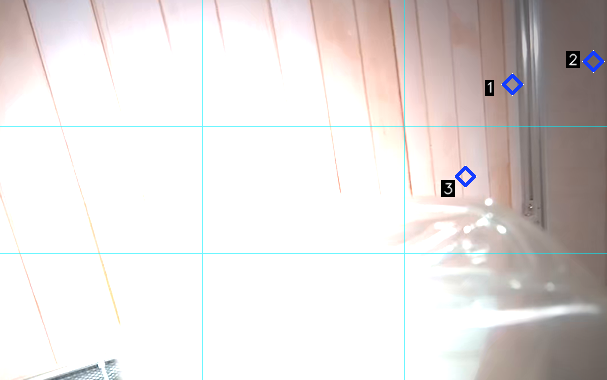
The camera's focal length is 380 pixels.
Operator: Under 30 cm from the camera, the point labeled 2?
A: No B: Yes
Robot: A
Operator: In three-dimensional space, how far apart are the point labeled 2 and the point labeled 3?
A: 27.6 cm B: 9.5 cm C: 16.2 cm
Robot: A
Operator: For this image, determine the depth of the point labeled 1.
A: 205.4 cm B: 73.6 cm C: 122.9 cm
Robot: B
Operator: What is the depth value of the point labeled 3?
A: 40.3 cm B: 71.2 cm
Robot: B
